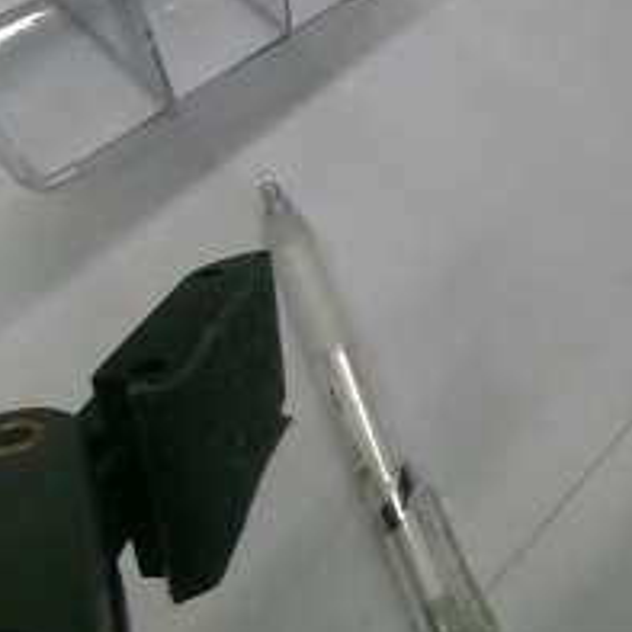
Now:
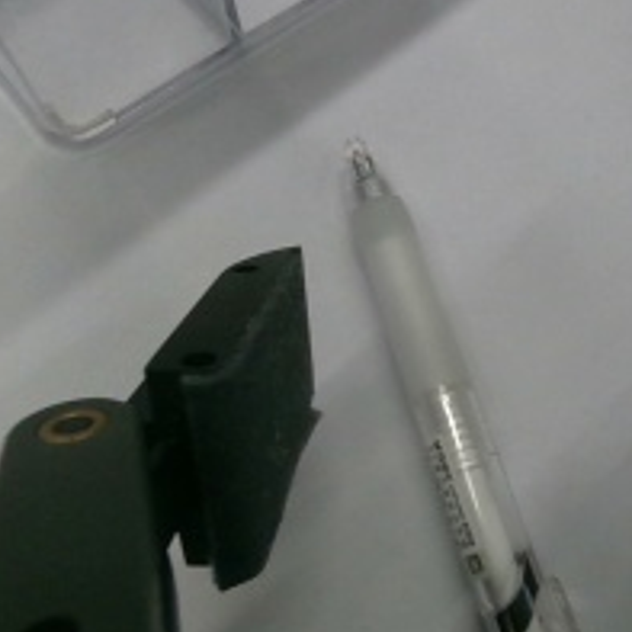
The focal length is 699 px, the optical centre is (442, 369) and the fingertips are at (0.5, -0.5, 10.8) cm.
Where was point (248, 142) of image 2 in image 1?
[183, 181]
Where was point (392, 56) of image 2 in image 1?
[294, 110]
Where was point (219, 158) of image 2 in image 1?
[160, 194]
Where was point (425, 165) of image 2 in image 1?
[321, 189]
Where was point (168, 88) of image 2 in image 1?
[118, 142]
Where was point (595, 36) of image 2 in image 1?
[454, 88]
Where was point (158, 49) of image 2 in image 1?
[110, 114]
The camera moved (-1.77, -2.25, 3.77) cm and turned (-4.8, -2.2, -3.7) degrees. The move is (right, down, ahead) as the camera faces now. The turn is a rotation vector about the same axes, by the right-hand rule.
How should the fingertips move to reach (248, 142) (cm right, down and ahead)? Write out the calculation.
Match in image 1: (183, 181)
Lens distortion: small
With the camera's turn undone = (183, 181) rotated by (4.8, 2.2, 3.7) degrees = (221, 104)
Disparity in y = 104 - 142 = -38 px
Pixels from centre = 104 - 369 = -265 px
Depth = (focal length × move down - pixels from centre × move ahead) / disparity = (699 × (-2.25) - (-265) × 3.77) / (-38) = (-1572.75 - (-999.05)) / (-38) = -573.7 / (-38) = 15.1 cm
Right of the camera = (x - centre x) × depth / focal length = (248 - 442) × 15.1 / 699 = -4.2 cm
Down from the camera = (y - centre y) × depth / focal length = (142 - 369) × 15.1 / 699 = -4.9 cm
Offset = (right, down, depth) - fingertips = (-4.2, -4.9, 15.1) - (0.5, -0.5, 10.8) = (-4.7, -4.4, 4.3) cm
Is that point where the fingertips would close? no
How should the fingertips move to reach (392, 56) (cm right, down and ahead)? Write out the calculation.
Match in image 1: (294, 110)
Lens distortion: small
With the camera's turn undone = (294, 110) rotated by (4.8, 2.2, 3.7) degrees = (336, 35)
Disparity in x = 336 - 392 = -56 px
Pixels from centre = 336 - 442 = -106 px
Depth = (focal length × move right - pixels from centre × move ahead) / disparity = (699 × (-1.77) - (-106) × 3.77) / (-56) = (-1237.23 - (-399.62)) / (-56) = -837.61 / (-56) = 15.0 cm
Right of the camera = (x - centre x) × depth / focal length = (392 - 442) × 15.0 / 699 = -1.1 cm
Down from the camera = (y - centre y) × depth / focal length = (56 - 369) × 15.0 / 699 = -6.7 cm
Offset = (right, down, depth) - fingertips = (-1.1, -6.7, 15.0) - (0.5, -0.5, 10.8) = (-1.6, -6.2, 4.2) cm
Is that point where the fingertips would close? no
